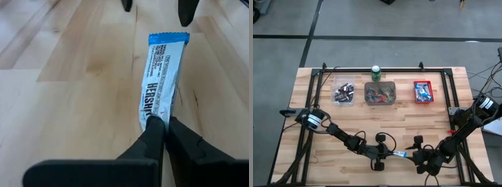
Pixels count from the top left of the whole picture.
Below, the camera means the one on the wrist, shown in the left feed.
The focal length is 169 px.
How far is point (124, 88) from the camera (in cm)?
14.6
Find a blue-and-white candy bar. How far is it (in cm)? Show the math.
Position in the image: (161, 78)
Endpoints: (142, 78), (177, 83)
Apparent size = √((177 − 142)² + (83 − 78)²) = 35 px
Real size ≈ 2.6 cm
Depth = focal length × real size ÷ apparent size = 169 × 2.6 ÷ 35 = 12.6 cm
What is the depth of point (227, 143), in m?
0.113
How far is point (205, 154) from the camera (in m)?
0.061
